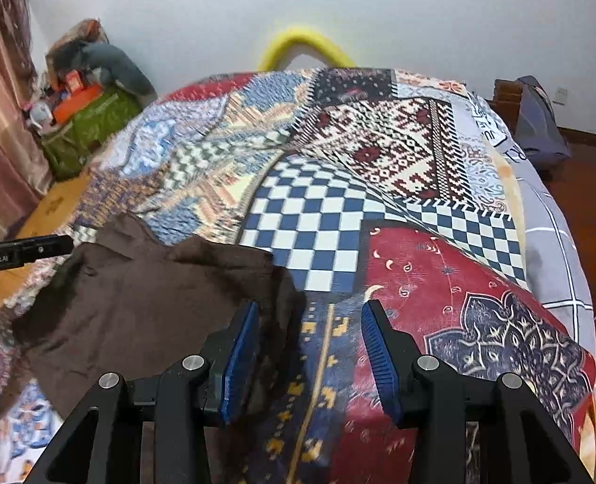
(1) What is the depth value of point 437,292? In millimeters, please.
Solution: 146 mm
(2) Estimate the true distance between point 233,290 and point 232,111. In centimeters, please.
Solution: 45.0 cm
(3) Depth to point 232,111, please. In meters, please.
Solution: 0.504 m
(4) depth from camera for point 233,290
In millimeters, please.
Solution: 159 mm
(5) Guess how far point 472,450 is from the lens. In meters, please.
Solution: 0.089 m
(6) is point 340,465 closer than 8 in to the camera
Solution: yes
